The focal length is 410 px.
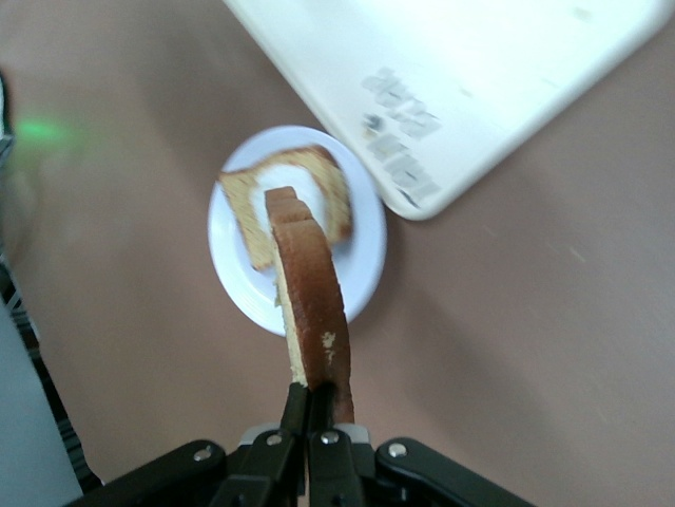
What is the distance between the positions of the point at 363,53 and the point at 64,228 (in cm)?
59.6

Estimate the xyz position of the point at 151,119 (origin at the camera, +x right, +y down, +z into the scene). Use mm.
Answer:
(-263, -189, 566)

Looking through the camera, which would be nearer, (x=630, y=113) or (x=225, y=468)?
(x=225, y=468)

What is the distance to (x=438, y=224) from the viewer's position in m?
0.389

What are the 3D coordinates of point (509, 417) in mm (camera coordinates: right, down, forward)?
(156, 149, 372)

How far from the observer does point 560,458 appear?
354mm

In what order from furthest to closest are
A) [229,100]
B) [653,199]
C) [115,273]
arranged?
[115,273] > [229,100] > [653,199]

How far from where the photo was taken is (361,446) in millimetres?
119

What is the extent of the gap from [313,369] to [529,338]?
282 millimetres

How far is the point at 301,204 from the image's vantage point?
5.64 inches

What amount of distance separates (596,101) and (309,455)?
34.8 cm

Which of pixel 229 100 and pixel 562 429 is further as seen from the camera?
pixel 229 100

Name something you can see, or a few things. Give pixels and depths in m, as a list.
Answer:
- slice (312,301): 0.138 m
- plate (234,269): 0.476 m

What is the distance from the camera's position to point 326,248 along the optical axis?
0.141 metres

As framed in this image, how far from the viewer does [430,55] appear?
375 millimetres

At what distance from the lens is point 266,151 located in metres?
0.438

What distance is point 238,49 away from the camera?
0.483m

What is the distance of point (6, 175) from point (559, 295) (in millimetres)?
954
